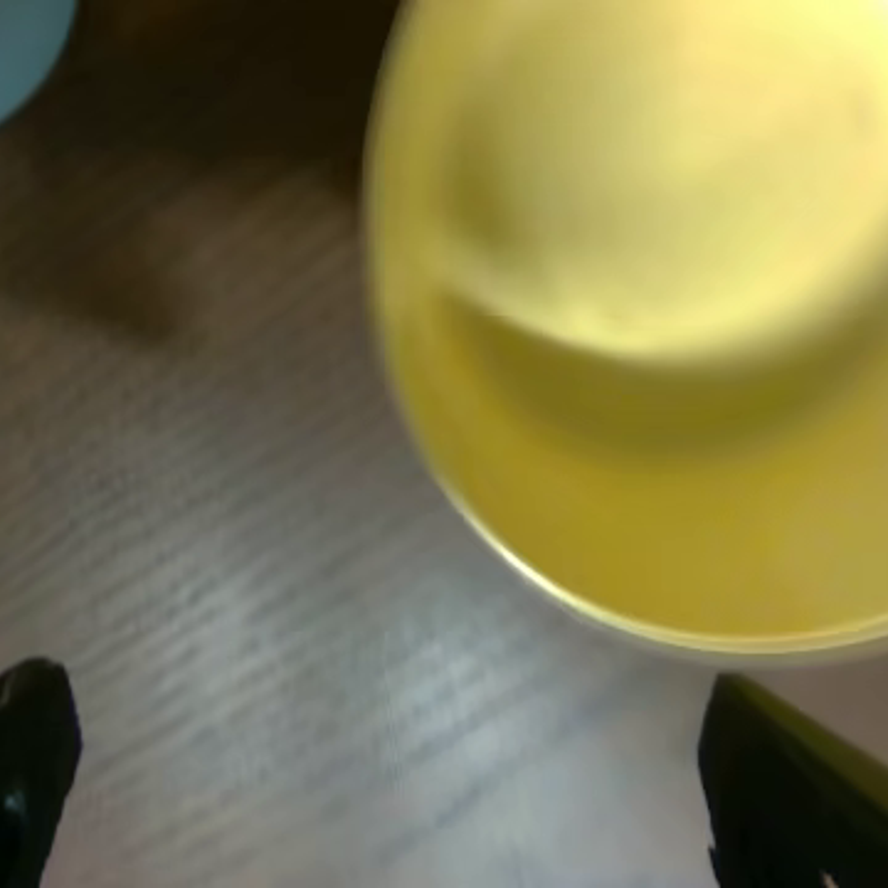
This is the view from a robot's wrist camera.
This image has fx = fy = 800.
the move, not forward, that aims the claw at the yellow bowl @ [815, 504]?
Right 75 millimetres, up 4 millimetres
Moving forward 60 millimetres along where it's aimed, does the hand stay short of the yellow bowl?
No
